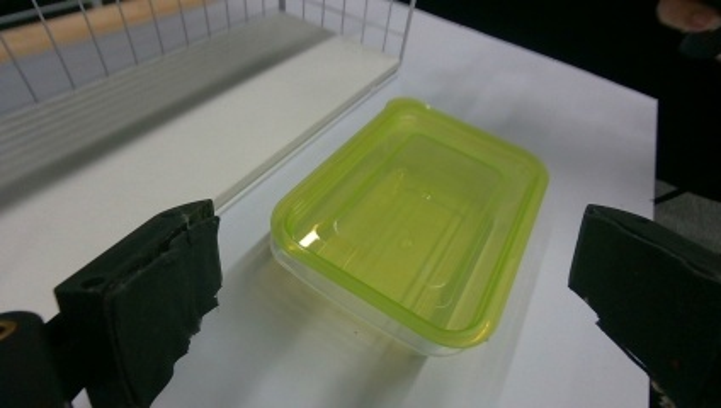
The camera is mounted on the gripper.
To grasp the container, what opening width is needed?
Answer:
Approx. 118 mm.
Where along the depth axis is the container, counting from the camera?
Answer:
Approx. 243 mm.
